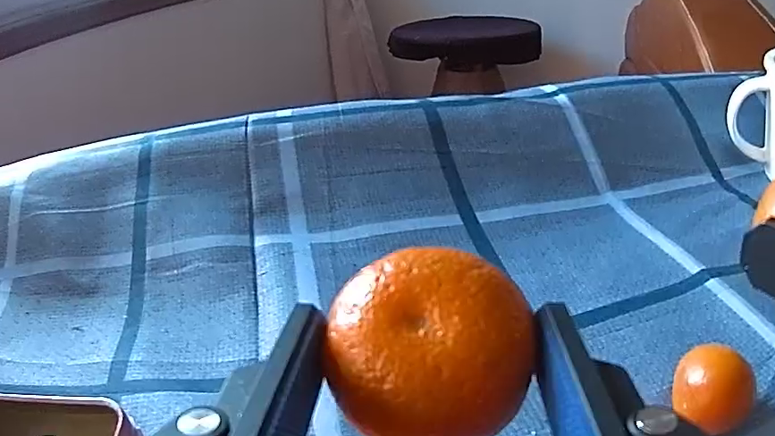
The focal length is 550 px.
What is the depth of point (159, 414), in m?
0.20
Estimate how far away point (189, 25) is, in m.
1.53
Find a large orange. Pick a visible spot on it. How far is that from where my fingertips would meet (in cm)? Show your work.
Where the fingertips would meet: at (426, 320), depth: about 13.1 cm
Large orange: at (431, 342), depth: about 10.1 cm
Forward = object depth - fingertip depth = 10.1 - 13.1 = -3.0 cm
Right of the fingertips: about 0.1 cm
Down from the fingertips: about -0.3 cm
Total distance = sqrt(forward^2 + right^2 + down^2) = sqrt((-3.0)^2 + 0.1^2 + (-0.3)^2) = 3.0 cm
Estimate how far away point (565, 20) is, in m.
2.35
